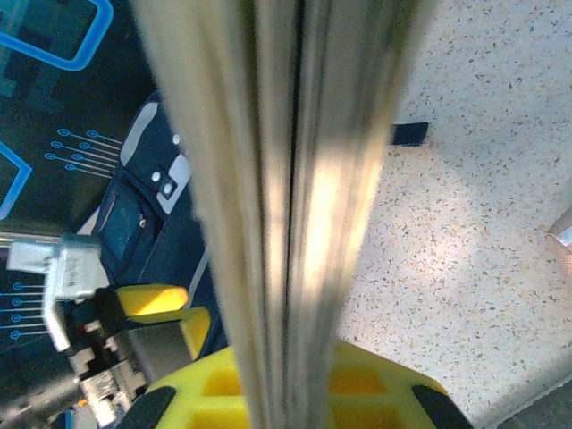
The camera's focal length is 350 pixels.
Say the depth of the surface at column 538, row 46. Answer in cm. 24.3 centimeters.
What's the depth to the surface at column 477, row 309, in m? 0.246 meters.
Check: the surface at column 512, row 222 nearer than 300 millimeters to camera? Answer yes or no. Yes.
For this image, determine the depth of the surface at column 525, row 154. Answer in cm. 23.9 centimeters.
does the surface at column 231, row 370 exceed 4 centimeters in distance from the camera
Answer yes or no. Yes.
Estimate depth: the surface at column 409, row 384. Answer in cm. 6.2 centimeters.
